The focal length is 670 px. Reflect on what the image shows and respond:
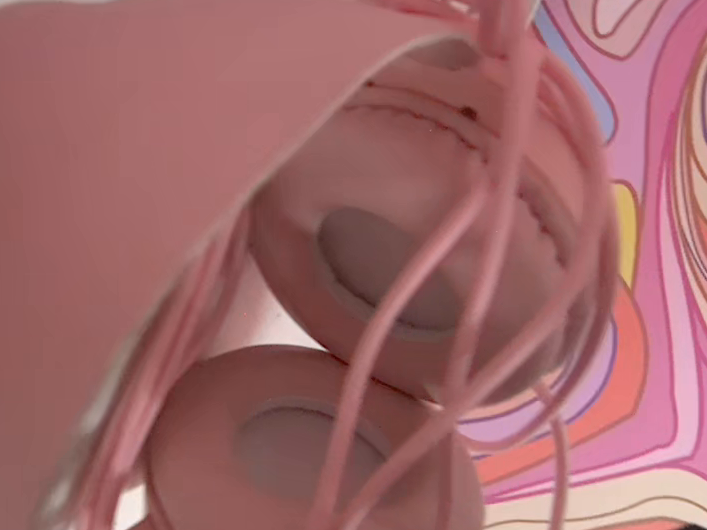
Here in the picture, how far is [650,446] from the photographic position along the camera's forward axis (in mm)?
725

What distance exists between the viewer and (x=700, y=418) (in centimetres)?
71.7

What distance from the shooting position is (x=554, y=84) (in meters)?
0.164

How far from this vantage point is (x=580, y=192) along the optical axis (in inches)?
6.53

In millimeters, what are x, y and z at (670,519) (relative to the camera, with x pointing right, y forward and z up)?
(293, 714, -231)

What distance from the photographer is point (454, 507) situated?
17.2 centimetres

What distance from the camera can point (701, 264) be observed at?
73.0 centimetres

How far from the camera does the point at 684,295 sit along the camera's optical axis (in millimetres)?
731

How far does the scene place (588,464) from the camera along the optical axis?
2.416ft

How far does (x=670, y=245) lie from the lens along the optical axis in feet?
2.421
